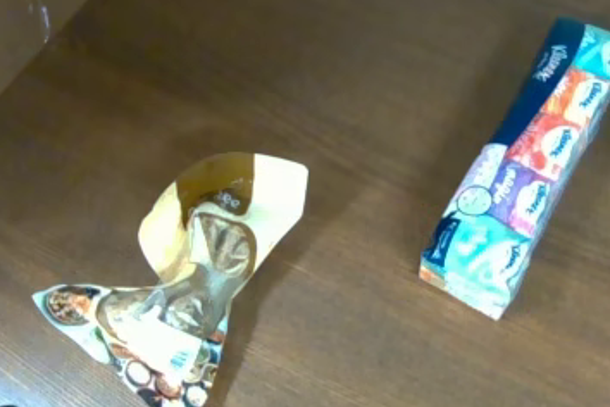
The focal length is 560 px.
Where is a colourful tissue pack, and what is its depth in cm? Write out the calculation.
Pixel: (490, 230)
Edges: (490, 141), (565, 180)
Apparent size = sqrt((565 - 490)**2 + (180 - 141)**2) = 85 px
True size ~ 6.4 cm
Distance from the camera = focal length * true size / apparent size = 560 * 6.4 / 85 = 42.2 cm
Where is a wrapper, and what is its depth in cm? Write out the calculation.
Pixel: (149, 331)
Edges: (107, 364), (281, 159)
Apparent size = sqrt((281 - 107)**2 + (364 - 159)**2) = 269 px
True size ~ 20.0 cm
Distance from the camera = focal length * true size / apparent size = 560 * 20.0 / 269 = 41.6 cm
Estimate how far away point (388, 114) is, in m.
0.52
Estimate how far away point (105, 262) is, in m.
0.48
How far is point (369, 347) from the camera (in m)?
0.44
